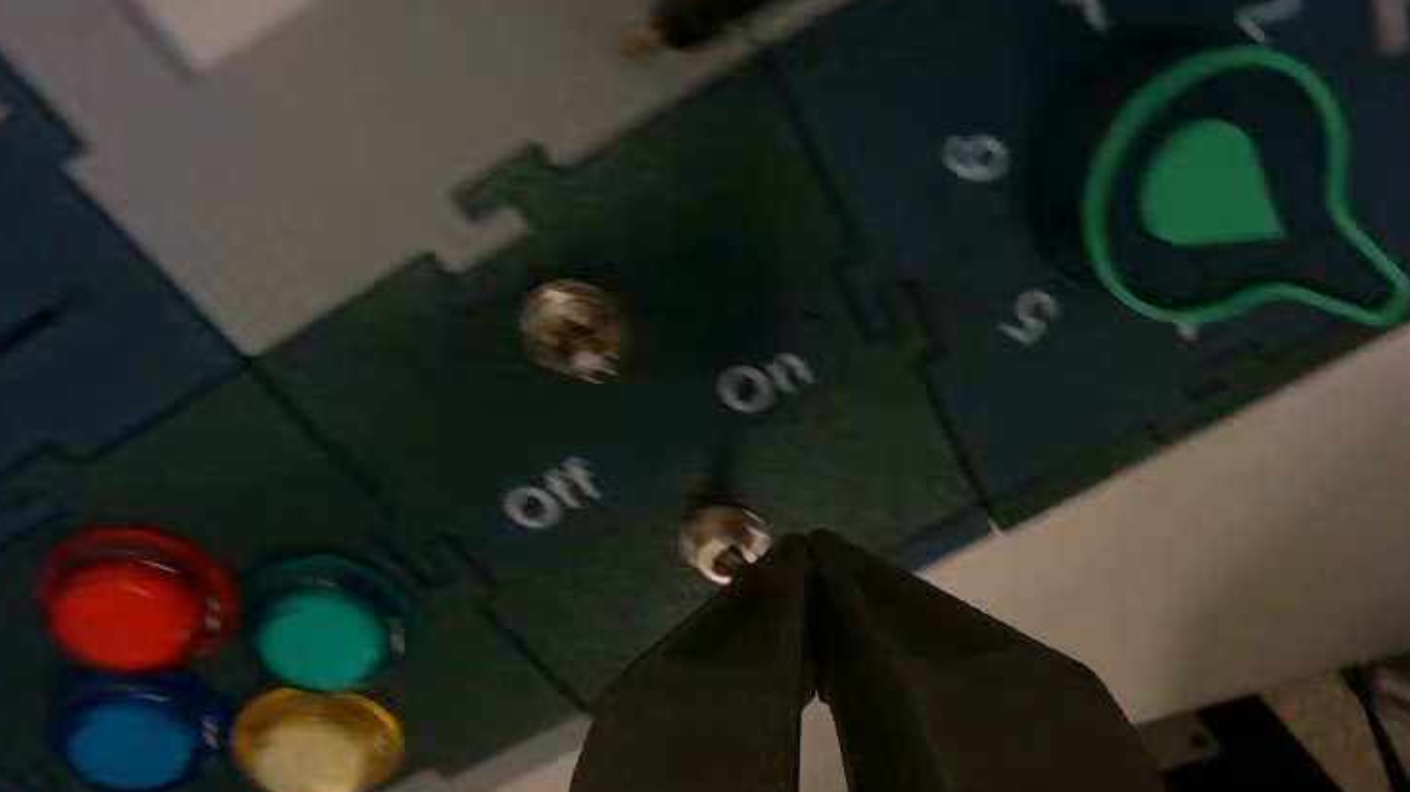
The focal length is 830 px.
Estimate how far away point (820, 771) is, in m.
0.337
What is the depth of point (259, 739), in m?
0.166
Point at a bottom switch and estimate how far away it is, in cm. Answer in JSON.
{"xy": [726, 543], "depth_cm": 16.5}
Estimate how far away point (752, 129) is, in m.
0.132
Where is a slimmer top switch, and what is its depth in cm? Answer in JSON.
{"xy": [576, 328], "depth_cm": 14.2}
